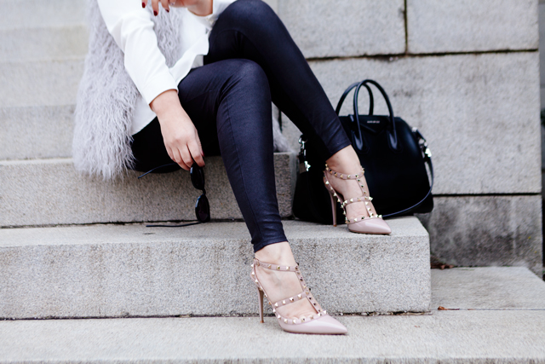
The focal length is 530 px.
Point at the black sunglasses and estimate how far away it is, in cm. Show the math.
Location: (200, 199)
Endpoints: (177, 164), (199, 222)
Apparent size = √((199 − 177)² + (222 − 164)²) = 62 px
True size ≈ 14.3 cm
Depth = focal length × true size / apparent size = 530 × 14.3 / 62 = 122.2 cm
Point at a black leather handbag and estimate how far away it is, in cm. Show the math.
Location: (378, 159)
Endpoints: (296, 188), (427, 147)
Apparent size = √((427 − 296)² + (188 − 147)²) = 137 px
True size ≈ 34.3 cm
Depth = focal length × true size / apparent size = 530 × 34.3 / 137 = 132.7 cm
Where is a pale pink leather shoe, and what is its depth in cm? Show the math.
Location: (296, 323)
Endpoints: (251, 266), (342, 333)
Apparent size = √((342 − 251)² + (333 − 266)²) = 113 px
True size ≈ 21.7 cm
Depth = focal length × true size / apparent size = 530 × 21.7 / 113 = 101.8 cm
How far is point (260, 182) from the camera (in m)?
1.017
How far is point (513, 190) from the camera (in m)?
1.631
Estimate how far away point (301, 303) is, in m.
1.018
